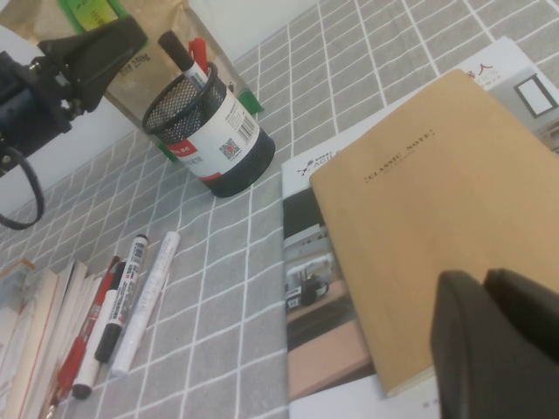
What's the 3D distance the spot at 365,151 to the spot at 393,204? No need to be exact. Reply in plain English.
Answer: Between the spot at 365,151 and the spot at 393,204, the distance is 7 cm.
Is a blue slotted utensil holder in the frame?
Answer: no
How far would I have to move to get from the spot at 183,167 to the pen holder at 209,132 in a straight line? No need to be exact. Reply in plain English.
Answer: The segment joining the spot at 183,167 and the pen holder at 209,132 has a length of 17 cm.
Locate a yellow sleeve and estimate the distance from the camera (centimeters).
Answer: I can't see the yellow sleeve here.
